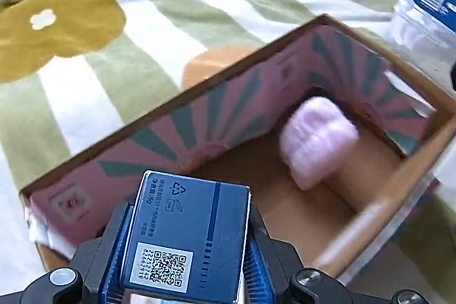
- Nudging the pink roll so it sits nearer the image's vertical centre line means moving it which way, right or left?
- left
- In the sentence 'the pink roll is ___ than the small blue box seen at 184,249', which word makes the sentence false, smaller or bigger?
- smaller
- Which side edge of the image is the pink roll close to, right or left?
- right
